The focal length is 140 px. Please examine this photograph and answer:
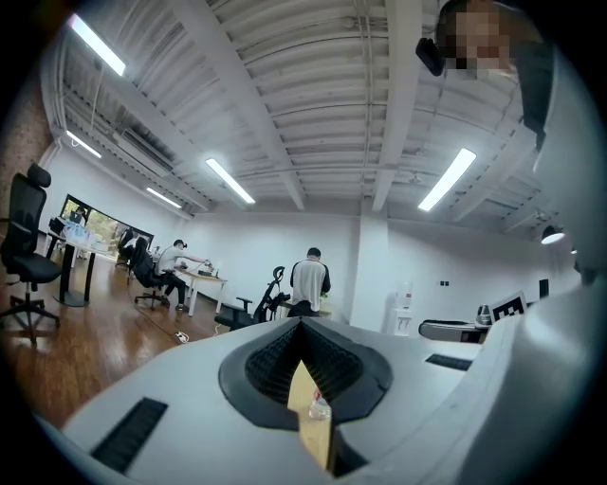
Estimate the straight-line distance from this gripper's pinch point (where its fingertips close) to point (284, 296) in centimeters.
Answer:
164.5

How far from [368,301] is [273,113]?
3.057 meters

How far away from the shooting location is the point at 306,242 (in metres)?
2.941

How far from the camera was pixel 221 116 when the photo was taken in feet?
4.752

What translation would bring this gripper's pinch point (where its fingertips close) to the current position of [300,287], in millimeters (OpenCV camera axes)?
(-38, 466, 1416)

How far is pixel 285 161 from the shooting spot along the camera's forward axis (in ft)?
6.605

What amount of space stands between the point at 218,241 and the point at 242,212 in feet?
3.316

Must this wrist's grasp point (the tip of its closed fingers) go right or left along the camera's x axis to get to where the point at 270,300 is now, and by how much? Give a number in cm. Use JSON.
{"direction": "left", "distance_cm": 38.3}

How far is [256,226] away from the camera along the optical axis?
3369 mm

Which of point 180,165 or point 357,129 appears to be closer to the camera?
point 357,129

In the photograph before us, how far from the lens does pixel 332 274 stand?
2624mm

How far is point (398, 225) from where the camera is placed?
254.5 centimetres

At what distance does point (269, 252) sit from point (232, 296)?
53.54 inches

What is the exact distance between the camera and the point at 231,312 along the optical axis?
5.090 feet

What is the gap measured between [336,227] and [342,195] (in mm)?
707

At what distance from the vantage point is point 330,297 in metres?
2.496

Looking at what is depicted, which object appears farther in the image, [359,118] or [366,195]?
[366,195]

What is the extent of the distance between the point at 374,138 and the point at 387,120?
363 mm

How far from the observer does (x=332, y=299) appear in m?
2.475

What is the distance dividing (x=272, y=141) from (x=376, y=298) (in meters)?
2.814

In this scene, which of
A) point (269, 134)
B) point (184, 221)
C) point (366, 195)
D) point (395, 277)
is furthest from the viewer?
point (184, 221)

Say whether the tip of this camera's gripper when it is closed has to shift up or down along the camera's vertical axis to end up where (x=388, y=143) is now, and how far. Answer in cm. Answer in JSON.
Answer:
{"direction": "up", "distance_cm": 115.2}

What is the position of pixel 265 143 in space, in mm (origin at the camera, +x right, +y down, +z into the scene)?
(-483, -1241, 1598)

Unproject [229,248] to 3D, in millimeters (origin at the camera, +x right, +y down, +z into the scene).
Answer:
(-1867, 212, 3390)

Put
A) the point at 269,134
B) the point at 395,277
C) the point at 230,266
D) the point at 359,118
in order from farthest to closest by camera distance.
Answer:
the point at 230,266
the point at 395,277
the point at 269,134
the point at 359,118

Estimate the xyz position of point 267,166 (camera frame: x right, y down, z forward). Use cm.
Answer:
(-63.4, -134.8, 239.5)
